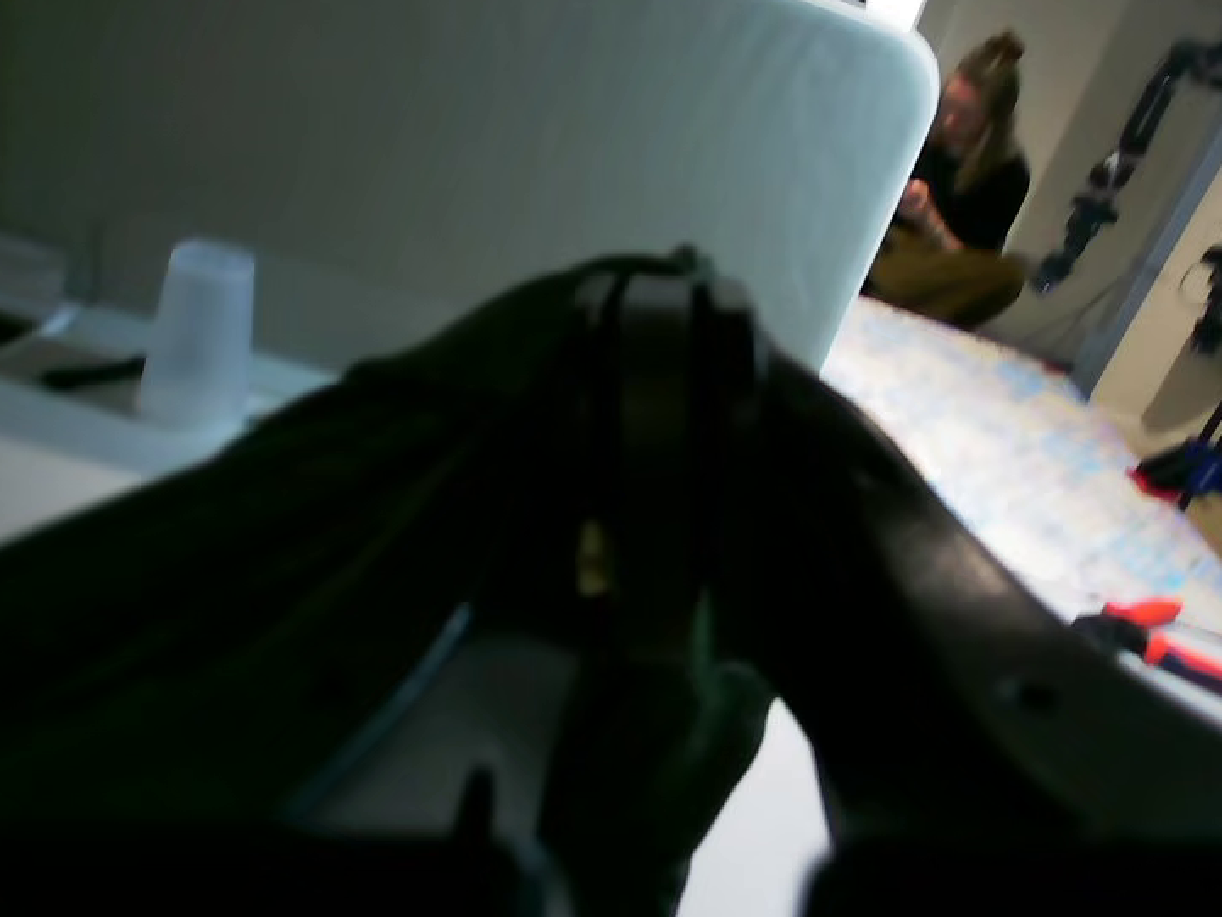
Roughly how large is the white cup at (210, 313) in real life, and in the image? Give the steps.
Real size ~ 14.4 cm
Edge pixels: (185, 426), (227, 244)
Size in pixels = sqrt((227 - 185)**2 + (426 - 244)**2) = 187 px
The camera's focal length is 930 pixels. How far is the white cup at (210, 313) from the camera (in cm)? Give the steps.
Depth = focal length * real size / size in pixels = 930 * 14.4 / 187 = 71.6 cm
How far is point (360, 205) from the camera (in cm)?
79.5
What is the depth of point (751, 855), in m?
0.546
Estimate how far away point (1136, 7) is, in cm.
332.1
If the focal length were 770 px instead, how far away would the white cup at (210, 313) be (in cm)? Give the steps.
Depth = focal length * real size / size in pixels = 770 * 14.4 / 187 = 59.3 cm
